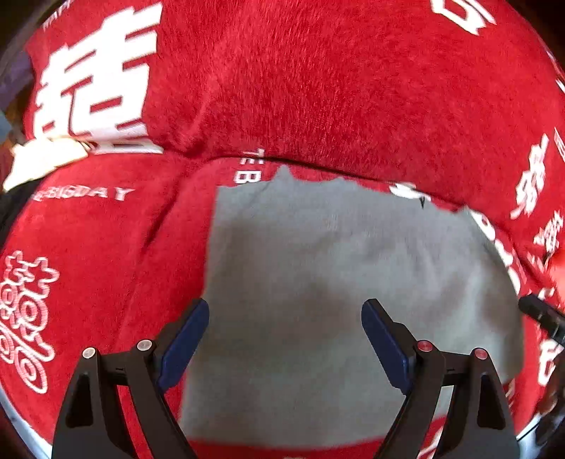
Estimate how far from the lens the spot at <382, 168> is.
11.0 inches
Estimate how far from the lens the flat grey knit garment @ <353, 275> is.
8.1 inches
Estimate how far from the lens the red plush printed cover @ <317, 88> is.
8.1 inches
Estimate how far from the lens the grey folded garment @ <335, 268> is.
8.2 inches
